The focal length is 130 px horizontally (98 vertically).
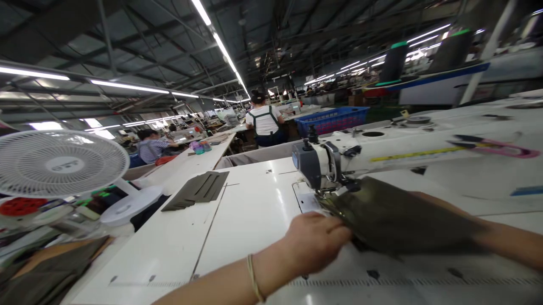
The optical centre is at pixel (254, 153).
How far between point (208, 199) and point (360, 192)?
0.458m

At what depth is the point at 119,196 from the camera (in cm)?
69.5

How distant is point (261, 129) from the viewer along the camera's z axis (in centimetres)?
153.2

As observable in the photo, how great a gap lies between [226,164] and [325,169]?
0.804 meters

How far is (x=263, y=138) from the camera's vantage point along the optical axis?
5.370ft

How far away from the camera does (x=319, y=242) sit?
174 millimetres

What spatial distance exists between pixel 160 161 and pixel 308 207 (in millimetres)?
1504

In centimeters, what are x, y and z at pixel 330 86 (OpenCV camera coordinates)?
(348.3, -408.8, 610.1)

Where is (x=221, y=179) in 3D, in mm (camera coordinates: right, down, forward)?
(-151, 162, 595)

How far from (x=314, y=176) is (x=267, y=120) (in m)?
1.344

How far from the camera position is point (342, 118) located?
139.0 centimetres

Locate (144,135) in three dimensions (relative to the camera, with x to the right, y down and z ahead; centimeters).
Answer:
(-164.6, -34.3, 197.6)

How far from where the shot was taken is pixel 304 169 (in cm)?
25.2

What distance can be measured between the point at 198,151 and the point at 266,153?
2.253ft

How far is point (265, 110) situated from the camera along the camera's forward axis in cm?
146.5

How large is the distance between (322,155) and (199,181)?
555mm

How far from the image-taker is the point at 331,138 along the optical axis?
25.8cm

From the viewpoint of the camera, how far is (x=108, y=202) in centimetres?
67.8
